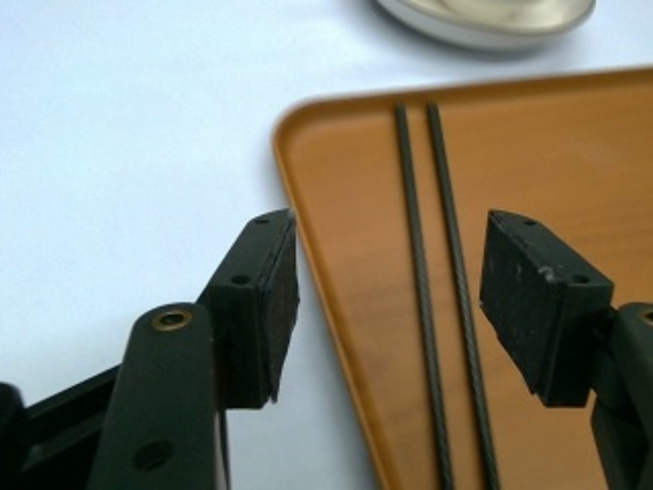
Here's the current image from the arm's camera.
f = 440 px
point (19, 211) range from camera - 201 millimeters
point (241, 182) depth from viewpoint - 222 millimeters
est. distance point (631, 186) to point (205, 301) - 253 millimeters
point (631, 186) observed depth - 236 millimeters
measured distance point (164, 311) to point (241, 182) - 150 millimeters
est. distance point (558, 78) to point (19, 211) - 303 millimeters
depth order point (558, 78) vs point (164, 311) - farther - point (558, 78)
